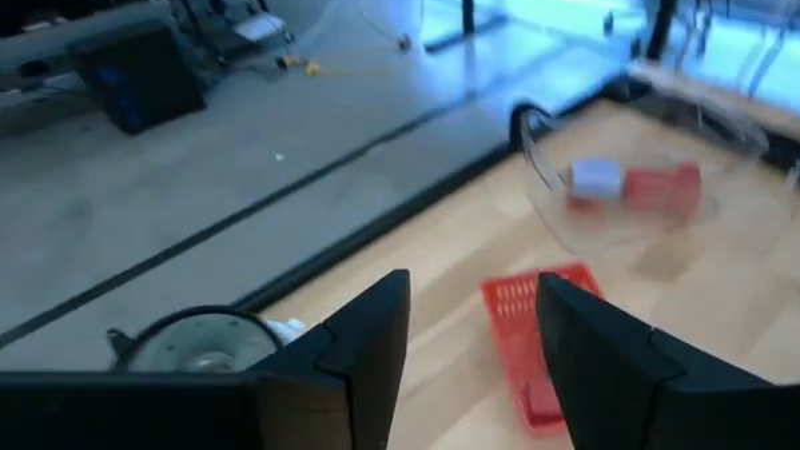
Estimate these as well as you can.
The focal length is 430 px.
How far from the tips of my gripper is the red basket at (509, 291)?
Distance is 13.9 inches.
